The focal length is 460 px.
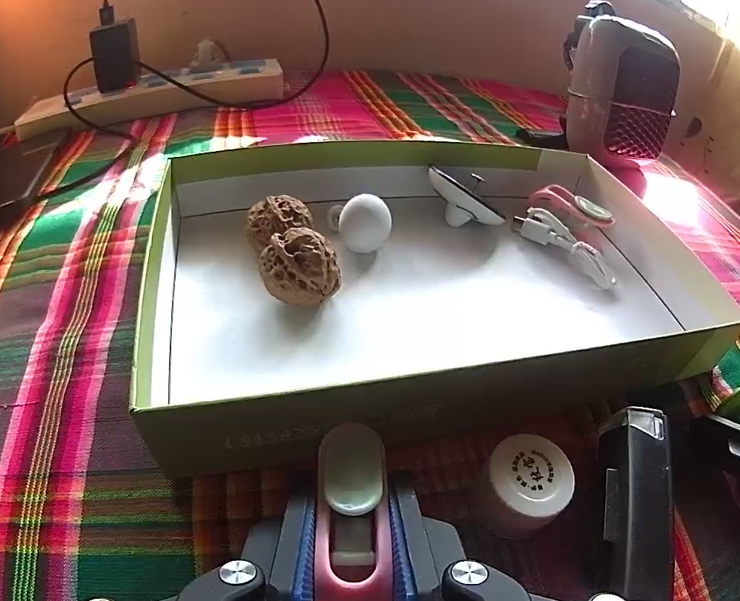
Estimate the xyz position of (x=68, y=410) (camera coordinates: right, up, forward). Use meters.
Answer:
(-0.106, -0.035, 0.132)

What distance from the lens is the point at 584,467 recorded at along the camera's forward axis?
0.136m

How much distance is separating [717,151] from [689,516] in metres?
0.740

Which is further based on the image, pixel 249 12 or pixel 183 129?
pixel 249 12

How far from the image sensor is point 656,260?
8.42 inches

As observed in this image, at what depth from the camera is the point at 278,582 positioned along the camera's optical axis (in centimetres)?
6.9

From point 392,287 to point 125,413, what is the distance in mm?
116

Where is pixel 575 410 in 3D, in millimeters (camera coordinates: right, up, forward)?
(77, -38, 154)

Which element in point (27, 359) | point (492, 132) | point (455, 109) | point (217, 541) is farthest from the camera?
point (455, 109)

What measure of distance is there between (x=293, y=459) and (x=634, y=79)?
1.198 feet

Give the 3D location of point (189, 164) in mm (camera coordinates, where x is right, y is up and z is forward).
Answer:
(-85, 67, 202)

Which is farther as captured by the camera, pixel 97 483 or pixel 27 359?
pixel 27 359

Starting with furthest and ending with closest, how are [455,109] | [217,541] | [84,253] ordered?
[455,109], [84,253], [217,541]

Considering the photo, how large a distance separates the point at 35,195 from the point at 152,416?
234mm

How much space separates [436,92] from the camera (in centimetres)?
44.7

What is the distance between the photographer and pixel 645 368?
14.8cm

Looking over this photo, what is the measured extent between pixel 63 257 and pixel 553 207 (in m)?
0.259

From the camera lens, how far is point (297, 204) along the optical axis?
0.624 feet

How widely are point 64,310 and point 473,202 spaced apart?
0.194 m

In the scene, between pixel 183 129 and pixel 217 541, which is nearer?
pixel 217 541

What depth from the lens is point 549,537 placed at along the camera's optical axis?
11.7 cm

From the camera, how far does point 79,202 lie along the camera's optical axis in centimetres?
23.6

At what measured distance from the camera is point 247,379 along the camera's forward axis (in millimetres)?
149
